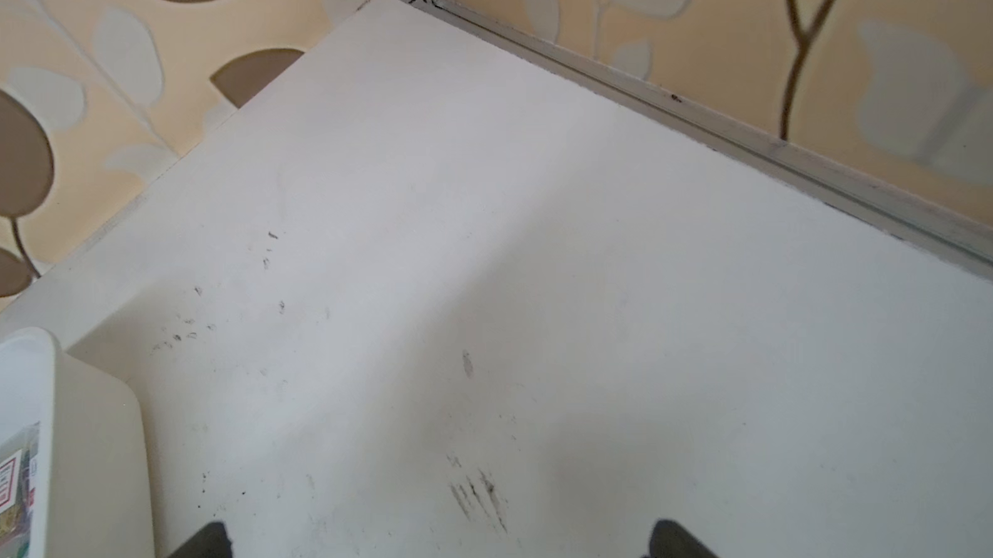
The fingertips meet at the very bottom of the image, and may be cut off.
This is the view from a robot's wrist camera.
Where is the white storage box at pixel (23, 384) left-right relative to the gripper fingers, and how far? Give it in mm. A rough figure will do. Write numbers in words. left: two hundred eighty-three millimetres
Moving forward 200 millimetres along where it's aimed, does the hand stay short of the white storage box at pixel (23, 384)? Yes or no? no
